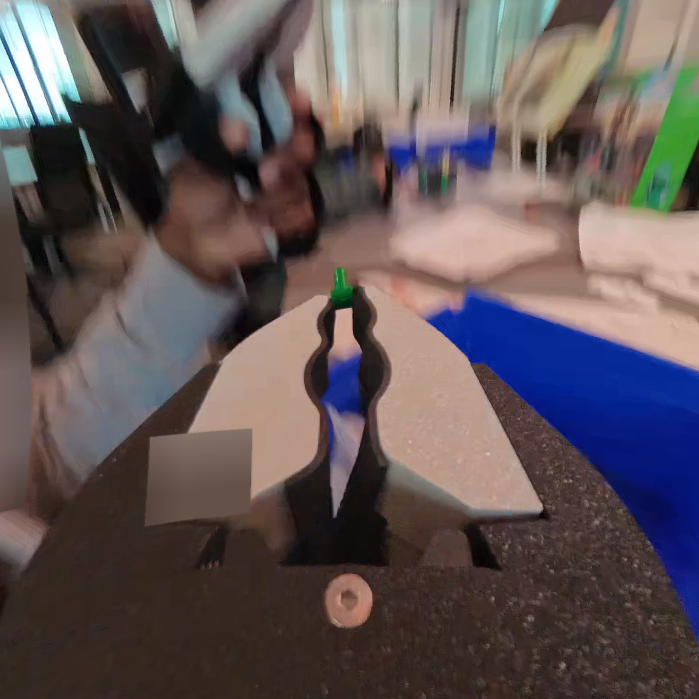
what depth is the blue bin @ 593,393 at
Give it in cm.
30.0
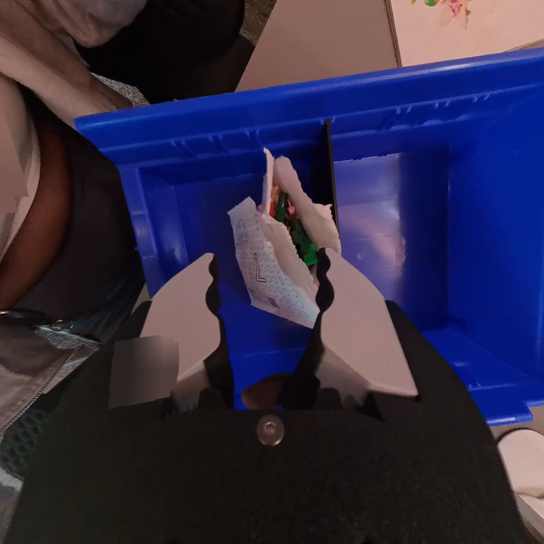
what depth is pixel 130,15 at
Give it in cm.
20.2
